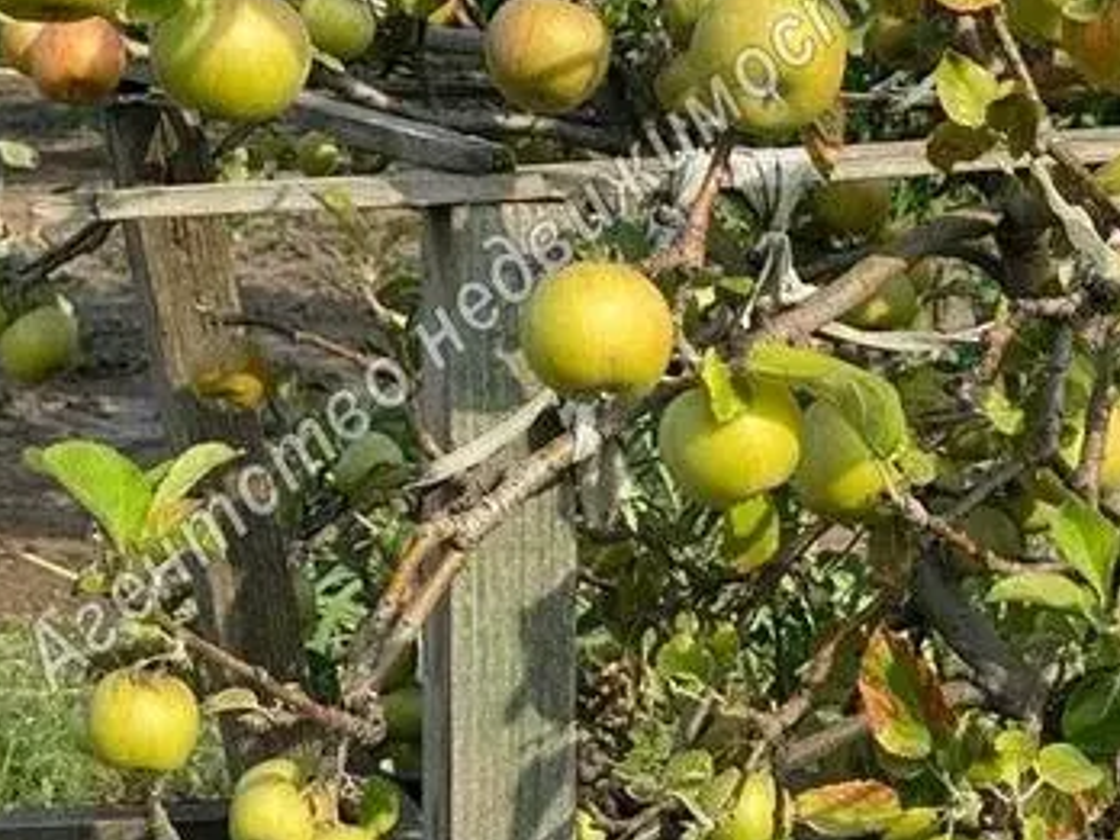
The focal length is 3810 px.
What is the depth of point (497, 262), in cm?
162.8
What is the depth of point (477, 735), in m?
1.674
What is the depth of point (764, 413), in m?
1.552
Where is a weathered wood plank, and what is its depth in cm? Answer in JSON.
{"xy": [500, 719], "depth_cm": 167.4}
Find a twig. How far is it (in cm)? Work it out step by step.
Position in the image: (281, 690)
Edge pixels: (165, 629), (384, 741)
Apparent size = sqrt((384 - 165)**2 + (741 - 629)**2) = 246 px
True size ~ 10.2 cm
Depth = focal length * true size / apparent size = 3810 * 10.2 / 246 = 158.0 cm
